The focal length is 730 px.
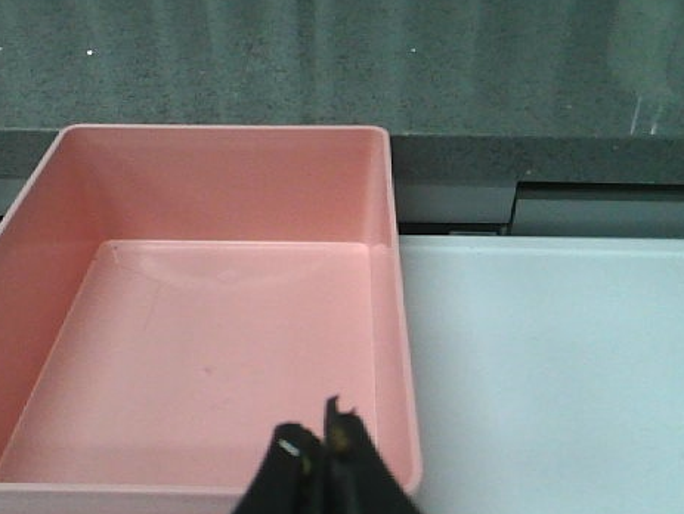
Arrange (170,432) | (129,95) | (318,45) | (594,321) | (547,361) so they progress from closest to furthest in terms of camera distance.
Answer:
1. (170,432)
2. (547,361)
3. (594,321)
4. (129,95)
5. (318,45)

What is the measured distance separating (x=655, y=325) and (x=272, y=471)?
19.31 inches

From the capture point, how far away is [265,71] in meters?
0.643

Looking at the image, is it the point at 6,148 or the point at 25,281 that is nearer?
the point at 25,281

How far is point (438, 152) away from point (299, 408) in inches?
8.98

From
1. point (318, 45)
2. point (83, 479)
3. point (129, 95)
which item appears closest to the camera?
point (83, 479)

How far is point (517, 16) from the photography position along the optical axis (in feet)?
2.456

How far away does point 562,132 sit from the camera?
0.558m

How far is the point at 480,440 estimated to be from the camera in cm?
44.0

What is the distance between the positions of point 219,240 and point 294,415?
195 millimetres

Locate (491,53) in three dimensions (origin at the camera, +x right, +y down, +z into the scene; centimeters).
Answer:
(13.5, -18.4, 67.6)

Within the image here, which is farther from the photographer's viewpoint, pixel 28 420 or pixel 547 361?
pixel 547 361

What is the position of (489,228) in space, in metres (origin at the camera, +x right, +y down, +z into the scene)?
(0.124, -0.024, 0.621)

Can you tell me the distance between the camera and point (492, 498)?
40.9 cm

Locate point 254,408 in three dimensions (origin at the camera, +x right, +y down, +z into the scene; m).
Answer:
(-0.055, 0.095, 0.452)

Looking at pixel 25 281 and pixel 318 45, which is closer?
pixel 25 281

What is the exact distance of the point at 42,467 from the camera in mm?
412

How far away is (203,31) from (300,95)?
171 mm

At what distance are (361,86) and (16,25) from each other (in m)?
0.360

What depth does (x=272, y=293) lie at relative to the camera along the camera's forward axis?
0.542m

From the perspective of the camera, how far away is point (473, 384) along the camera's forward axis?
477mm

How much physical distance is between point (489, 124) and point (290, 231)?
0.574 ft

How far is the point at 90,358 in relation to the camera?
48.2 centimetres
